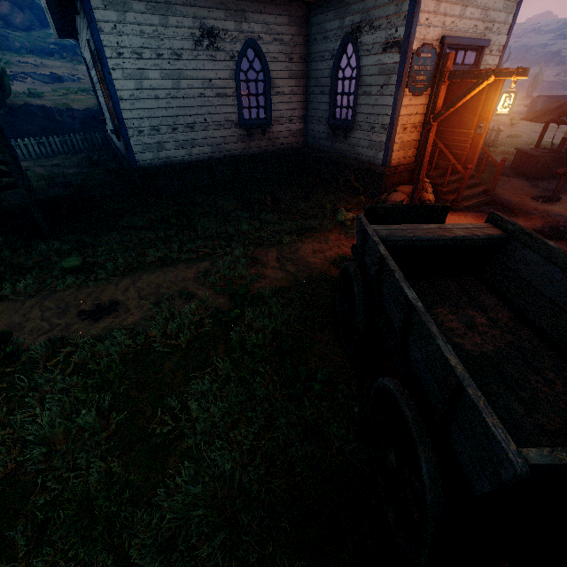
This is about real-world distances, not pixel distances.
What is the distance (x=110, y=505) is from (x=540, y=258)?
14.6 feet

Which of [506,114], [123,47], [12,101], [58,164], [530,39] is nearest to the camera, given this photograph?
[506,114]

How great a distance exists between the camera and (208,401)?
10.3 ft

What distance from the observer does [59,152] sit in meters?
15.3

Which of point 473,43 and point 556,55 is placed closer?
point 473,43

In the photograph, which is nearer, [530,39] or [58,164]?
[58,164]

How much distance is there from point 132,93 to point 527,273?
9.26 meters

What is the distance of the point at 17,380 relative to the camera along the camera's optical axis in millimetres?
3246

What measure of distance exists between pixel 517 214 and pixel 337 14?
7278 mm

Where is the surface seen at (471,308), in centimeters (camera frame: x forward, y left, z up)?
(291, -193, -26)

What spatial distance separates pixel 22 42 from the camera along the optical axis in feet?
94.5

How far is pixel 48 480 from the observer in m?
2.53

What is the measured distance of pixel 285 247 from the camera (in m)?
6.13

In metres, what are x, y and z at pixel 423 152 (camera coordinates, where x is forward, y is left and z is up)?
(6.79, -3.36, 3.13)

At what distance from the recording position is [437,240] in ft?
10.1

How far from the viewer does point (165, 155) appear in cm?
848

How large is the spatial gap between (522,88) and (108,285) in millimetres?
72034

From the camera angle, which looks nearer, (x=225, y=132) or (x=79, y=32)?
(x=225, y=132)

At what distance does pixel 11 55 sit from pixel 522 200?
4230 cm

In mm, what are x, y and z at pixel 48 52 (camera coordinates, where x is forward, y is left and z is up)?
(29625, 24579, 24117)

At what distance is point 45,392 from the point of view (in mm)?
3281

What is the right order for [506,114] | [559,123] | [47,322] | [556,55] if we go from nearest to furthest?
[47,322], [506,114], [559,123], [556,55]

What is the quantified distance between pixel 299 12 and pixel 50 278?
986cm
